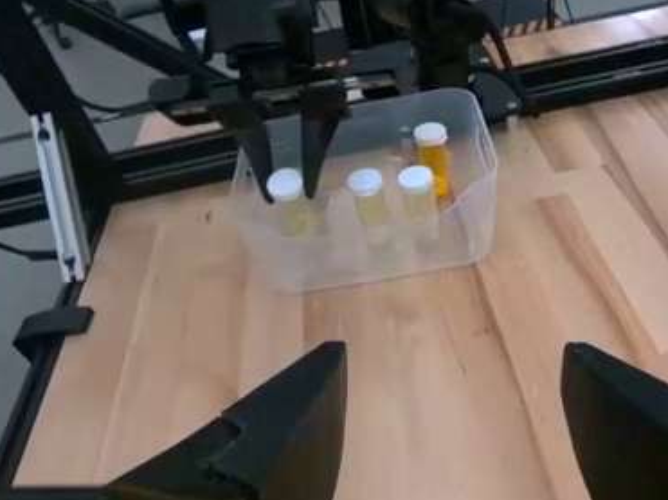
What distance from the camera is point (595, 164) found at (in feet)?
1.631

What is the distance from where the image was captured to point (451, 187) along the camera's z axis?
510 mm

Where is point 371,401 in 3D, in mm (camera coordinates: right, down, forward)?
(25, 99, 376)

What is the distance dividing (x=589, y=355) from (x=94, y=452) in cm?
38.4

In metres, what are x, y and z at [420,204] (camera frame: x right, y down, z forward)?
(0.066, -0.034, 0.434)

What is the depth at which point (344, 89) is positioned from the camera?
1.386 ft

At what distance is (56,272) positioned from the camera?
0.591m

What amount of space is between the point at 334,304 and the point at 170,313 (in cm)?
13.5

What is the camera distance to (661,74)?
0.552 m

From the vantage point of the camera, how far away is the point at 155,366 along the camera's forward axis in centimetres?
44.5

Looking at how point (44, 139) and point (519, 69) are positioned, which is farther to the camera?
point (519, 69)

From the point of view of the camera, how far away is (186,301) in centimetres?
49.0

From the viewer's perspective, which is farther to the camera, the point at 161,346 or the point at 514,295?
the point at 161,346

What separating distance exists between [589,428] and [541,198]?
42.1 cm

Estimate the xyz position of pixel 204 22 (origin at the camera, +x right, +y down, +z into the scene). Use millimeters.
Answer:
(-84, -151, 405)

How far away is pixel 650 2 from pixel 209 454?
3.089 m

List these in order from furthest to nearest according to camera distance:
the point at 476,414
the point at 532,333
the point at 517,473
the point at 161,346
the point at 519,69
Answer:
1. the point at 519,69
2. the point at 161,346
3. the point at 532,333
4. the point at 476,414
5. the point at 517,473

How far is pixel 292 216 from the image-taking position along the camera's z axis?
1.465ft

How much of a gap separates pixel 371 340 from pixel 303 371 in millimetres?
326

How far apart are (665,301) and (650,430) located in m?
0.357

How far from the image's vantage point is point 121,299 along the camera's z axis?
51.1 centimetres

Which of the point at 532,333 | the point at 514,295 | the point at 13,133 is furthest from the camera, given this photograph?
the point at 13,133

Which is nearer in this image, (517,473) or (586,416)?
(586,416)
